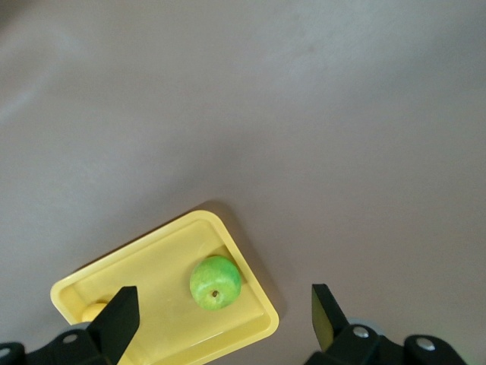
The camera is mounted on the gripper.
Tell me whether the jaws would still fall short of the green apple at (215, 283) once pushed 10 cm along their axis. Yes.
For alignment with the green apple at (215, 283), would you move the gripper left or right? Left.
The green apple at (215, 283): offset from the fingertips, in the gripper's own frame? Left by 3.1 cm, down by 12.4 cm and forward by 27.0 cm.
